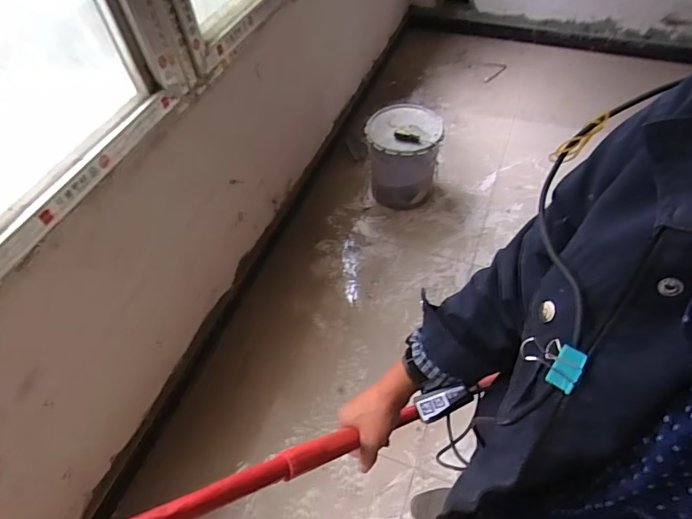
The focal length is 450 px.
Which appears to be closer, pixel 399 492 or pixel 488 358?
pixel 488 358

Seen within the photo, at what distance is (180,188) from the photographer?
1265 millimetres

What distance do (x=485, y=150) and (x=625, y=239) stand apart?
2.00 meters

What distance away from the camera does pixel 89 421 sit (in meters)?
1.16

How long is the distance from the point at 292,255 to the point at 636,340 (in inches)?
59.46

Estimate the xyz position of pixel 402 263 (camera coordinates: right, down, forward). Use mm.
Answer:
(221, 14, 1761)

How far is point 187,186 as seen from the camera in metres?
1.29

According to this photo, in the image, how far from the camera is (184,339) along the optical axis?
4.670ft

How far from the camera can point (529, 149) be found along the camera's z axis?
210.5cm

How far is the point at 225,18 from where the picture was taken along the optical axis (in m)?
1.25

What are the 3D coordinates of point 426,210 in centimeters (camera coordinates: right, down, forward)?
(34.2, -20.7, 190.9)

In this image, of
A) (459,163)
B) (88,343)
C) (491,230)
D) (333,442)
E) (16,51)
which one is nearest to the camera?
(333,442)

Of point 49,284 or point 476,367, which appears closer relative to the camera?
point 476,367

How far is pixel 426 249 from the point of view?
5.902 feet

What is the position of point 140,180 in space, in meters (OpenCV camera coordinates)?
(-0.512, -0.198, 1.122)

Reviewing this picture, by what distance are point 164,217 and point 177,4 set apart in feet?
1.75

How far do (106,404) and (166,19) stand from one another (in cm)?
97.5

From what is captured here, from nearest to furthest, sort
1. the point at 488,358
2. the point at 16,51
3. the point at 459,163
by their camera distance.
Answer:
the point at 488,358 → the point at 16,51 → the point at 459,163

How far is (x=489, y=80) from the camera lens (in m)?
2.48

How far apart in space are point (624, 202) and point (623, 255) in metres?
0.03

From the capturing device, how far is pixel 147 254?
1.24 metres

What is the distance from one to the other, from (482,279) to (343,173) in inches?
62.30

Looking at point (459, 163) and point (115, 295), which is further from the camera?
point (459, 163)
